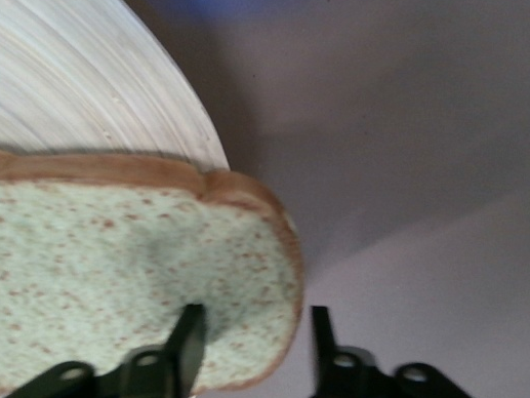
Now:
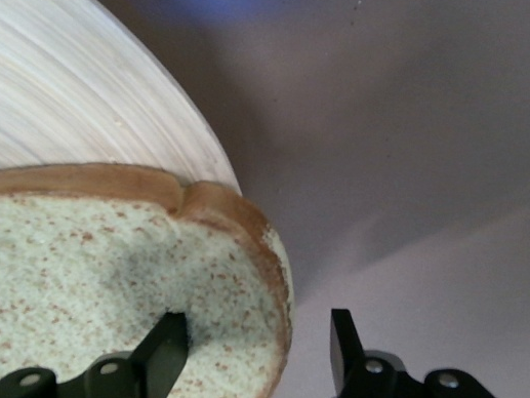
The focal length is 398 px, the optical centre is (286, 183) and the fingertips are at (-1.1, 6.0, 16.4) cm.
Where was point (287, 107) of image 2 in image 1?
[281, 97]
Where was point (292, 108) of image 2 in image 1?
[284, 95]
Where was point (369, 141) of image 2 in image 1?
[359, 129]
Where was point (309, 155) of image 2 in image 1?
[299, 141]
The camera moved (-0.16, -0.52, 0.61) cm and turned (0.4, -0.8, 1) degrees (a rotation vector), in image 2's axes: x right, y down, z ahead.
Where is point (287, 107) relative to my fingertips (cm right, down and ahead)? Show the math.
Match in image 1: (281, 97)
Lens distortion: small
Without the rotation = (281, 97) rotated by (-0.4, 0.8, -1) degrees = (285, 100)
Shift in y = 100 − 107 = -7 px, too small to triangulate
Depth ≈ 15.3 cm
Right of the camera = (x − centre x) × depth / focal length = (287 − 286) × 15.3 / 398 = 0.0 cm
Down from the camera = (y − centre y) × depth / focal length = (107 − 183) × 15.3 / 398 = -2.9 cm
Offset = (right, down, depth) − fingertips = (0.0, -2.9, 15.3) − (-1.1, 6.0, 16.4) = (1.1, -8.9, -1.1) cm
If I closed now, would that point be between the fingertips? no
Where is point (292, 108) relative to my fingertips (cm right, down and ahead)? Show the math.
Match in image 1: (284, 95)
Lens distortion: small
Without the rotation = (284, 95) rotated by (-0.4, 0.8, -1) degrees = (288, 98)
Shift in y = 98 − 108 = -10 px
Pixels from centre = 98 − 183 = -85 px
Depth = (focal length × move down − pixels from centre × move ahead) / shift = (398 × (-0.52) − (-85) × 0.61) / (-10) = (-206.96 − (-51.85)) / (-10) = -155.11 / (-10) = 15.5 cm
Right of the camera = (x − centre x) × depth / focal length = (292 − 286) × 15.5 / 398 = 0.2 cm
Down from the camera = (y − centre y) × depth / focal length = (108 − 183) × 15.5 / 398 = -2.9 cm
Offset = (right, down, depth) − fingertips = (0.2, -2.9, 15.5) − (-1.1, 6.0, 16.4) = (1.3, -8.9, -0.9) cm
If I closed now, would that point be between the fingertips? no
